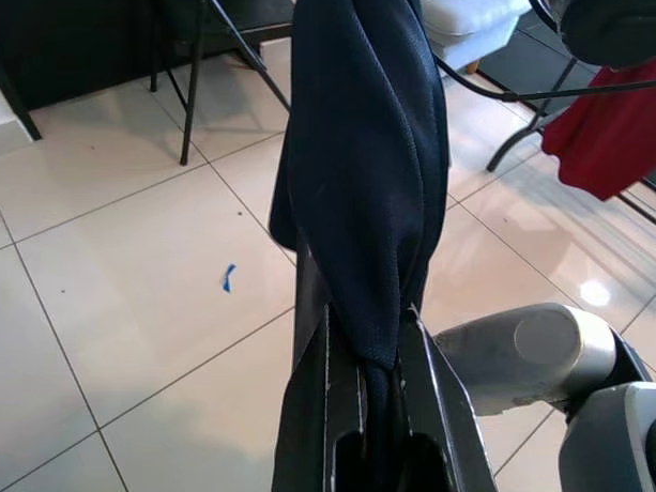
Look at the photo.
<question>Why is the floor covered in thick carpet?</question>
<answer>It isn't; the floor is pale, glossy tile.</answer>
<question>Depth to the navy cloth at (363, 147), please. (Unit: cm)</question>
<answer>About 9.0 centimetres</answer>
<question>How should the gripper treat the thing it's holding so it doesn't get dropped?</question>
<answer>Keep a firm, steady pinch on the bunched fabric and move it smoothly so it doesn't slip out.</answer>
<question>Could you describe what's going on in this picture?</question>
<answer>A black gripper is holding up a piece of dark fabric above a floor of pale, shiny tiles. A grey and silver piece of robotic equipment sits at the lower right, with a red cloth hanging above it. Dark furniture legs and a small blue scrap on the floor are visible in the background.</answer>
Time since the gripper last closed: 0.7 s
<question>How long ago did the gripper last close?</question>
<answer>0.7 s ago.</answer>
